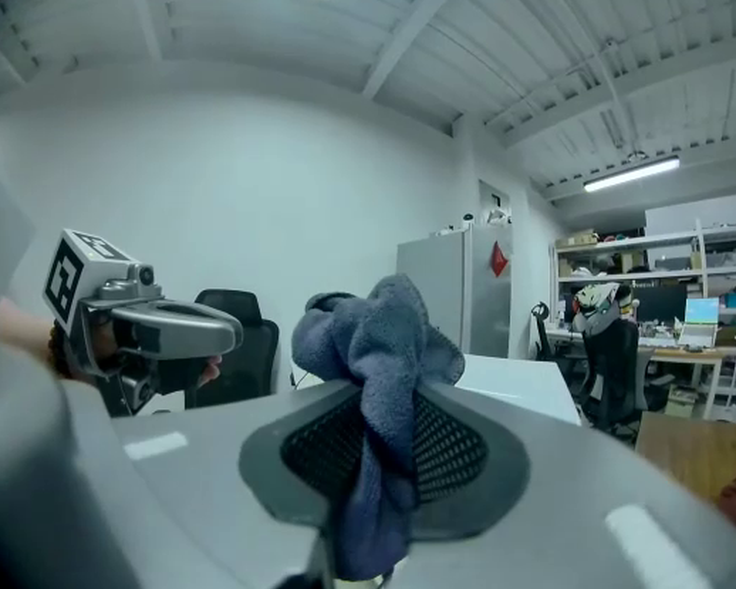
### Which of the crumpled grey-blue cloth at (374, 332) and point (554, 228) is at the front, depth-wise?
the crumpled grey-blue cloth at (374, 332)

### what is distance of point (409, 336) to the camera
(Unit: mm) No need to be exact.
95 mm

### How far back from the lens is point (411, 144), in mm? No need to be exact.
1475 mm

